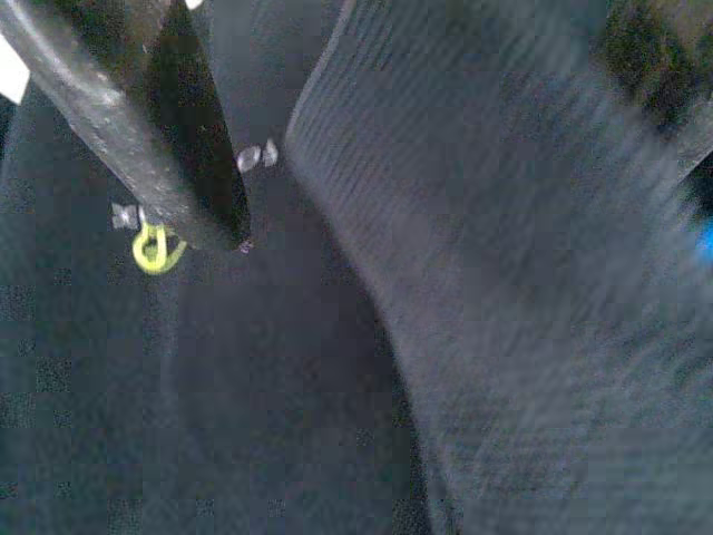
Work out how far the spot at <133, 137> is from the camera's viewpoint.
About 6.1 centimeters
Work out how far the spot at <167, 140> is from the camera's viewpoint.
About 6.3 centimeters
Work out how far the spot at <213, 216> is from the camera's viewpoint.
About 8.3 centimeters
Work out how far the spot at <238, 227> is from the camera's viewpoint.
About 9.0 centimeters
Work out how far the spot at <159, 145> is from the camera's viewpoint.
About 6.3 centimeters
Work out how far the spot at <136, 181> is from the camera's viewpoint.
About 6.8 centimeters
